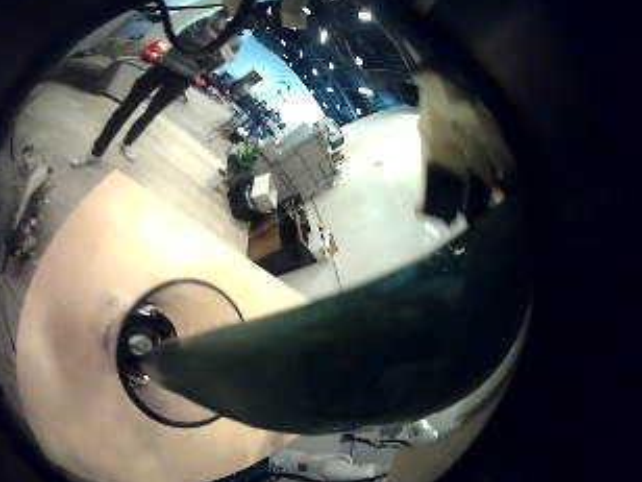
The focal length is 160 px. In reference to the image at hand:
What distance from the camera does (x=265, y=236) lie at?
5.687 ft

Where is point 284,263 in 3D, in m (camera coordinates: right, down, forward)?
(-0.395, 0.253, 1.707)

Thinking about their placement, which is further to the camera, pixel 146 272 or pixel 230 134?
pixel 230 134

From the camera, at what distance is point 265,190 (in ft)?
5.503

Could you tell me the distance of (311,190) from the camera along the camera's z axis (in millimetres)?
2361

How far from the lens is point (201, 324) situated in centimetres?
12.8

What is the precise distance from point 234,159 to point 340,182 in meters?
1.528

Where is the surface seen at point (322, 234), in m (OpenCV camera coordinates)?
(0.013, -0.066, 1.703)

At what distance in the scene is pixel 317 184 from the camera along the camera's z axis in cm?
231.8

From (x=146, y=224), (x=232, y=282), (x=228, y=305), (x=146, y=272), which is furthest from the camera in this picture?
(x=232, y=282)

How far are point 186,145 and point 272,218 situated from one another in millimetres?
1558

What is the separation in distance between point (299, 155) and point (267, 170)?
1.469 feet

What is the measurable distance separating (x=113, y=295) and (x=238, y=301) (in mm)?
355

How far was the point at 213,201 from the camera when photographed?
1500 millimetres

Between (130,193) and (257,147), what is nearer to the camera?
(130,193)

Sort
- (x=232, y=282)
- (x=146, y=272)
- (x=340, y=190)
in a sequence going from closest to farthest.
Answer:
(x=146, y=272)
(x=232, y=282)
(x=340, y=190)

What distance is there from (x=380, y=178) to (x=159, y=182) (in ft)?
8.341

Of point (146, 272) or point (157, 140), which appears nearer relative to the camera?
point (146, 272)

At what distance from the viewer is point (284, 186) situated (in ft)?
7.147

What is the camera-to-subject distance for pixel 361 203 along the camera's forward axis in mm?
2037

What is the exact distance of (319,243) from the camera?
1633 mm

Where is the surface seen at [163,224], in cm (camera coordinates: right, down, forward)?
(-37.8, -6.1, 25.6)

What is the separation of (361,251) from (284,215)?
94.2 centimetres
